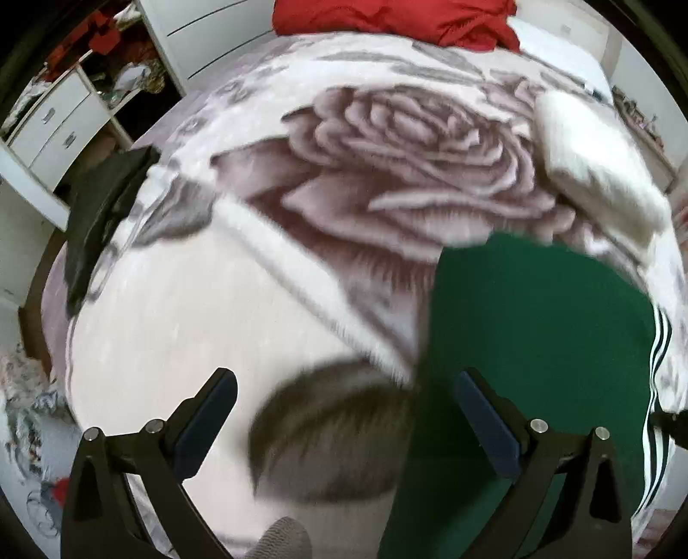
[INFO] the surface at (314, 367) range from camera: 0.204 meters
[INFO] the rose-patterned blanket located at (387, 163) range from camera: 0.279 meters
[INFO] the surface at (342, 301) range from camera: 0.198 meters
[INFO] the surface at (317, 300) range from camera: 0.202 meters
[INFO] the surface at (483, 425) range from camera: 0.077 meters
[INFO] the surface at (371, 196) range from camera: 0.261 meters
